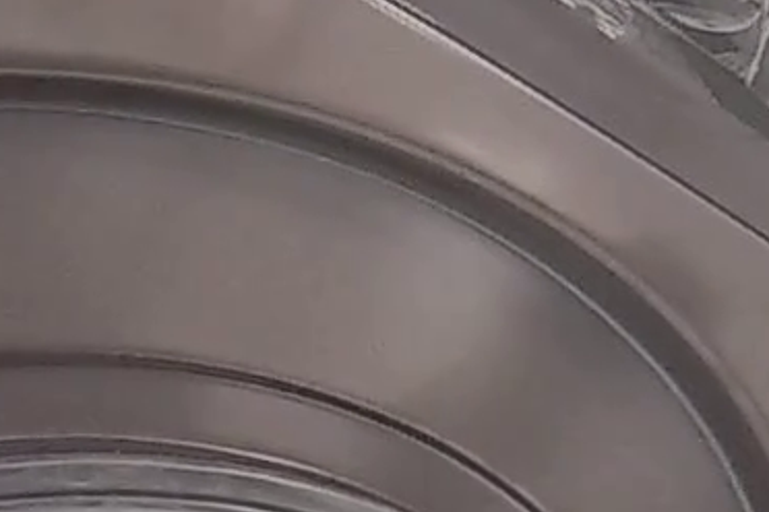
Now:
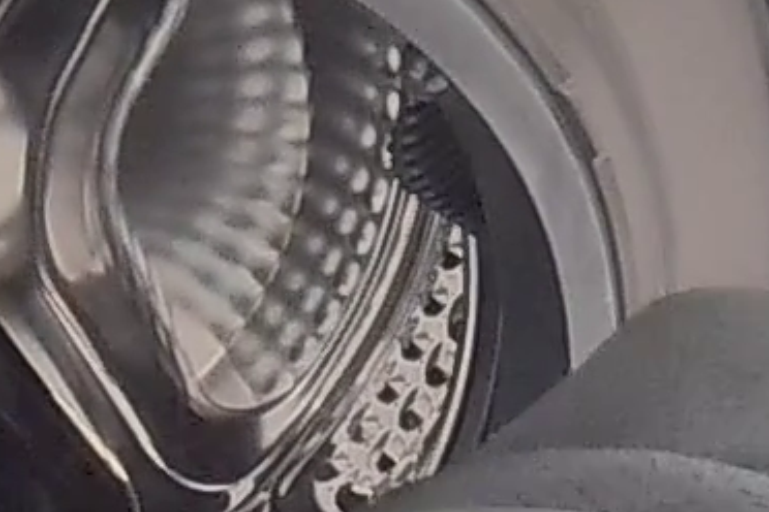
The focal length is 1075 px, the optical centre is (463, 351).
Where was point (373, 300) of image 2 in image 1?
out of view
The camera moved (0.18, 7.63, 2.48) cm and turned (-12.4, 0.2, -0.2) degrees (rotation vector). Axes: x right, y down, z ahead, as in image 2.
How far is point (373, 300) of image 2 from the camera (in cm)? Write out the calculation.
Same point in image 1: out of view, so can't triangulate
Estimated depth ≈ 58.6 cm
